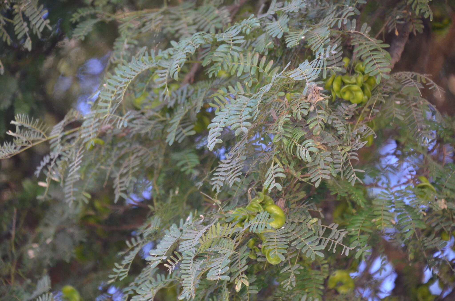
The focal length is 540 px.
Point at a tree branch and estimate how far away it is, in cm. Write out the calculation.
Position in the image: (398, 45)
Edges: (390, 68), (407, 24)
Size in pixels = √((407 − 390)² + (68 − 24)²) = 47 px
True size ≈ 7.5 cm
Distance from the camera = focal length × true size / size in pixels = 540 × 7.5 / 47 = 86.2 cm
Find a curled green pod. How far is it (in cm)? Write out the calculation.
Position in the image: (340, 281)
Edges: (329, 277), (353, 287)
Size in pixels = √((353 − 329)² + (287 − 277)²) = 26 px
True size ≈ 4.3 cm
Distance from the camera = focal length × true size / size in pixels = 540 × 4.3 / 26 = 89.3 cm
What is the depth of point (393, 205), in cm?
79.1
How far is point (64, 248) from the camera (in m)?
1.118
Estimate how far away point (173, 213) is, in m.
0.884
